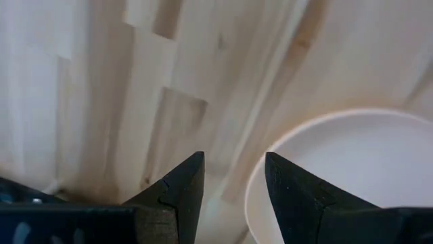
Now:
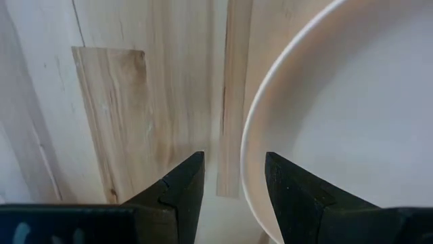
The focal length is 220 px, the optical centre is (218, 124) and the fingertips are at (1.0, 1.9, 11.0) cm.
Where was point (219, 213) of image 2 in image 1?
[223, 216]
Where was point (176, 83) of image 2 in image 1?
[221, 125]
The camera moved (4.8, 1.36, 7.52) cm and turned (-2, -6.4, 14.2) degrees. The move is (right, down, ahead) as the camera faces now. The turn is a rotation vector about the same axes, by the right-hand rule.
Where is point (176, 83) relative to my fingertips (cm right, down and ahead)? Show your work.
Match in image 1: (221, 125)
Lens distortion: small
With the camera's turn undone = (221, 125) rotated by (2, 6.4, -14.2) degrees = (245, 114)
Parallax in x = 245 - 176 = 69 px
Pixels from centre = 245 - 218 = 27 px
Depth = (focal length · move right - pixels from centre · move ahead) / parallax = (220 · 4.8 - 27 · 7.52) / 69 = (1056 - 203.04) / 69 = 852.96 / 69 = 12.4 cm
Right of the camera = (x - centre x) · depth / focal length = (176 - 218) · 12.4 / 220 = -2.4 cm
Down from the camera = (y - centre y) · depth / focal length = (83 - 124) · 12.4 / 220 = -2.3 cm
From the fingertips = (right, down, depth) - fingertips = (-2.4, -2.3, 12.4) - (1.0, 1.9, 11.0) = (-3.4, -4.2, 1.4) cm
Between the fingers? no
